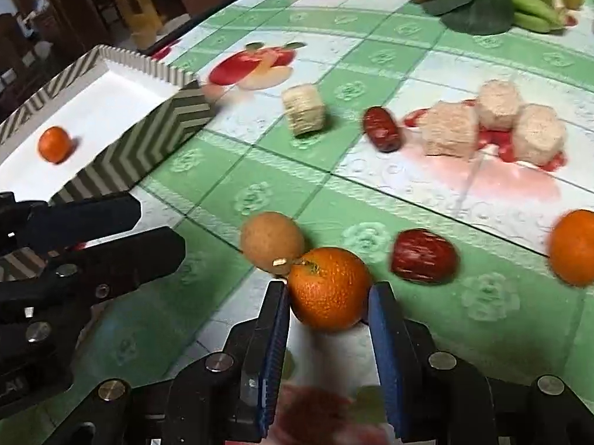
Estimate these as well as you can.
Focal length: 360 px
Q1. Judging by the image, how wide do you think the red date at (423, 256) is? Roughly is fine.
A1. 3 cm.

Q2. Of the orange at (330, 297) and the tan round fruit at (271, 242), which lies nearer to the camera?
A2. The orange.

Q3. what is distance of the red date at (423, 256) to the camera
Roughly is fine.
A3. 13 cm.

